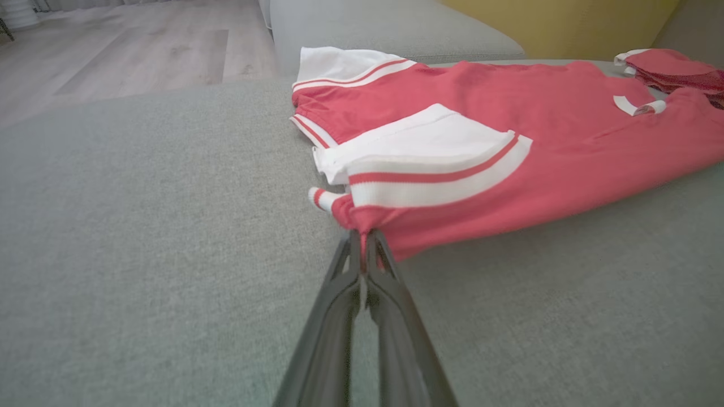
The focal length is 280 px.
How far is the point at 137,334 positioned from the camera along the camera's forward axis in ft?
0.40

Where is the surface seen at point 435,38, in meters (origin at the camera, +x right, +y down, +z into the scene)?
(0.156, -0.376, 0.577)

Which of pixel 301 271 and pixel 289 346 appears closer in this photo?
pixel 289 346

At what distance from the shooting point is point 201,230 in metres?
0.16

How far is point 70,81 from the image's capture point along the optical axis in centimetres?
118.5

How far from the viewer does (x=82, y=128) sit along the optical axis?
247 millimetres

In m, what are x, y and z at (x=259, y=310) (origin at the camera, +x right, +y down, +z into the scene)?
(-0.050, 0.046, 0.133)

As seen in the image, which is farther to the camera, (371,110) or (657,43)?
(657,43)

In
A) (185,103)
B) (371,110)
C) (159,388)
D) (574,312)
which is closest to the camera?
(159,388)

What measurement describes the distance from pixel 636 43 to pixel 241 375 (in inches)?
39.52

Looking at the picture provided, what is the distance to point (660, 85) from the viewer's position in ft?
1.19

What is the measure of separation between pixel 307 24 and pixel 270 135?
0.55m

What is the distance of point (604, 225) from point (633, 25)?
0.76 metres

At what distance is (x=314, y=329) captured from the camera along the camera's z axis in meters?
0.06

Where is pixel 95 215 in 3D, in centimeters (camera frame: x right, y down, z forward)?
(-16.9, 0.0, 16.8)

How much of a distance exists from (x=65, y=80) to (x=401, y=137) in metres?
1.82

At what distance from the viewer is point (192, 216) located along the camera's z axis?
6.62 inches

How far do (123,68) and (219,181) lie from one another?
1.71 meters

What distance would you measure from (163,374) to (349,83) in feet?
0.90

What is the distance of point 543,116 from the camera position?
0.26 m

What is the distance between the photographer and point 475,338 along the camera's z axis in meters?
0.13

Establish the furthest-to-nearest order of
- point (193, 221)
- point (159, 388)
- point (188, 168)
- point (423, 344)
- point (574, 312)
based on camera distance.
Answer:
point (188, 168) → point (193, 221) → point (574, 312) → point (159, 388) → point (423, 344)
